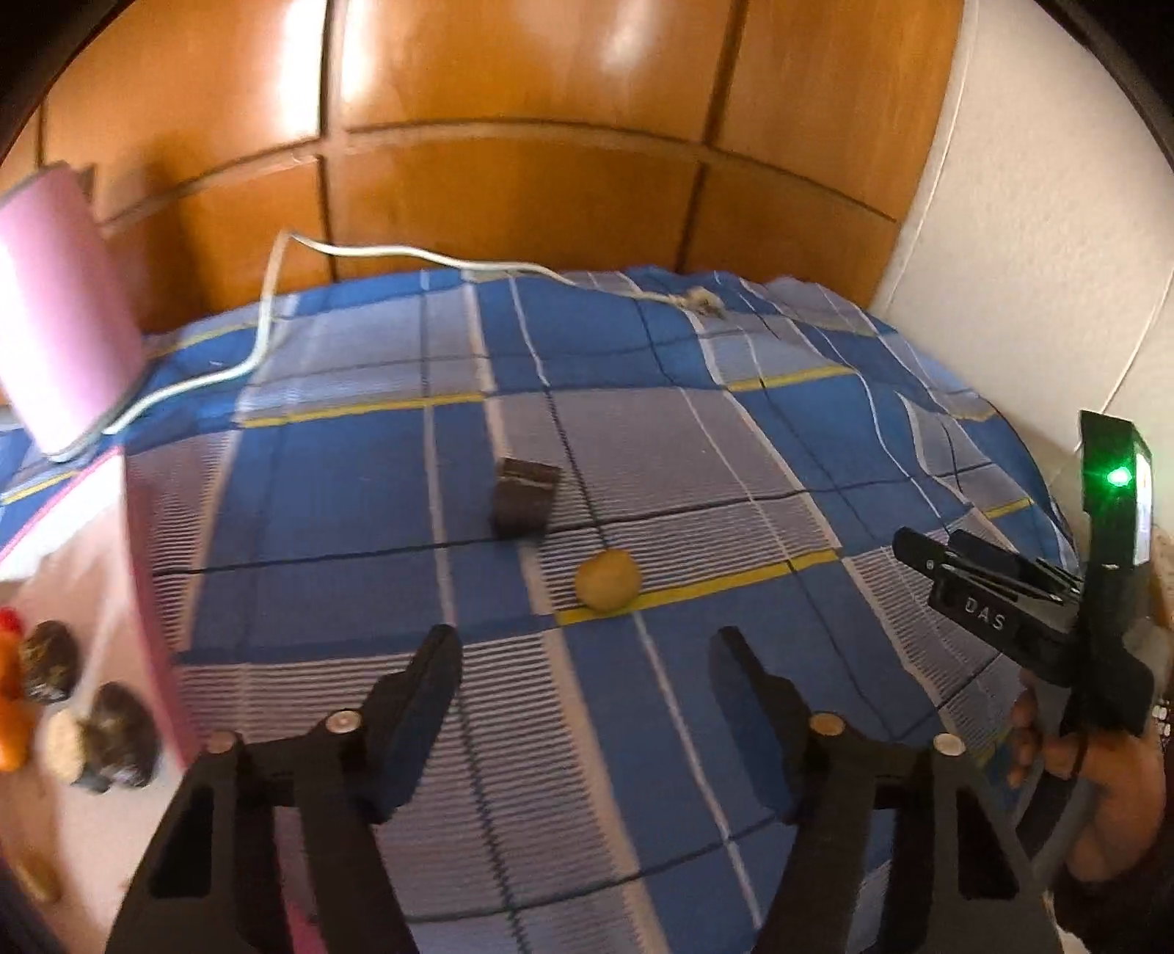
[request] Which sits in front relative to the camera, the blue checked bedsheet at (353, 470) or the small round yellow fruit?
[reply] The small round yellow fruit.
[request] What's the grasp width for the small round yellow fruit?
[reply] 2.9 centimetres.
